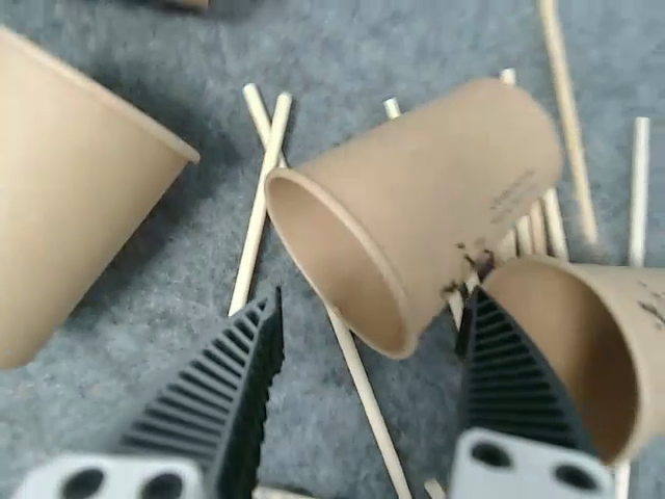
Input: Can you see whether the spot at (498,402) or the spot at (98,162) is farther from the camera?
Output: The spot at (98,162).
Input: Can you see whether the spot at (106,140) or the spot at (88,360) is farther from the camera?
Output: The spot at (88,360).
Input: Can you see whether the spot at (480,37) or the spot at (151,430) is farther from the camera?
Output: The spot at (480,37).
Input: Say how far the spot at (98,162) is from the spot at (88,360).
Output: About 10.2 cm.
